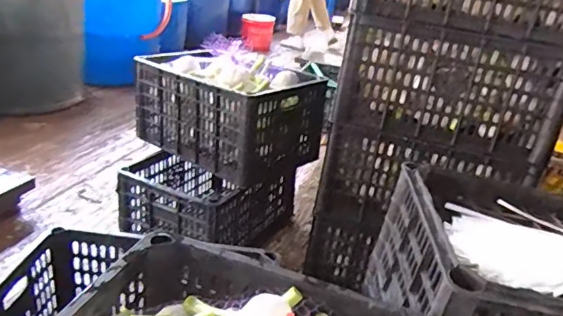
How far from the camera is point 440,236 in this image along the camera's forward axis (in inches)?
21.21

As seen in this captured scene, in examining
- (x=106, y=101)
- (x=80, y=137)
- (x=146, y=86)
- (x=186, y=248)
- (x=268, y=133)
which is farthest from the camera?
(x=106, y=101)

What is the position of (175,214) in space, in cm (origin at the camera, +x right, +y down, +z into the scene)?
(-23.5, 12.4, 107.1)

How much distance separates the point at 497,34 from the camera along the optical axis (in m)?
0.846

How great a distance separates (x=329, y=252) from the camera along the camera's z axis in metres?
1.113

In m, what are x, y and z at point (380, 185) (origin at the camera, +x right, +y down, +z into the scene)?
(0.208, 0.059, 1.026)

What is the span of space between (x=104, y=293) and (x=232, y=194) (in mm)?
640

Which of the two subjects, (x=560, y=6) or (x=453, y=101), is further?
(x=453, y=101)

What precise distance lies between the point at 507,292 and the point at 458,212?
0.108 metres

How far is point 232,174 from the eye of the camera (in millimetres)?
1107

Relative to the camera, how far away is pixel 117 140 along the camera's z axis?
6.073 feet

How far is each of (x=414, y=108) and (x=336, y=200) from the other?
0.267m

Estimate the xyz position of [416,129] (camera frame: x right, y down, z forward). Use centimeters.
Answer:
(26.7, -5.7, 95.9)

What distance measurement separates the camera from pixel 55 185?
1.478m

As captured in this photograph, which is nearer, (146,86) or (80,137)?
(146,86)

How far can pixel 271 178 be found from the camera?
1.243m

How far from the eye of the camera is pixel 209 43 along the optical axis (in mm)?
1230

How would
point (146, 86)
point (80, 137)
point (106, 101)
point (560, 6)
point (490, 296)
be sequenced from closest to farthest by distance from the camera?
point (490, 296) → point (560, 6) → point (146, 86) → point (80, 137) → point (106, 101)

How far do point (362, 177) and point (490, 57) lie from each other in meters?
0.339

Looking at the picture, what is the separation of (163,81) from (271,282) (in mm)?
829

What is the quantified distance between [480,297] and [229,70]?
873 millimetres

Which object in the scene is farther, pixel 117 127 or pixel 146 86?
pixel 117 127

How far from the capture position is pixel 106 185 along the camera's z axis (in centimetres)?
153.9
